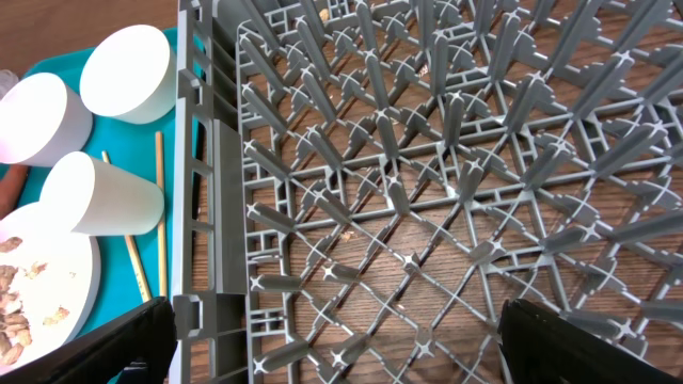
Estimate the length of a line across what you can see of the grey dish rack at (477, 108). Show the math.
Real size: about 36.1 cm
Edge pixels: (174, 191), (674, 191)
Apparent size = 674 - 174 = 500 px
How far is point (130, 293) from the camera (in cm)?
36.1
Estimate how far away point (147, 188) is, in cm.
35.7
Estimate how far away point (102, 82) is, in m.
0.39
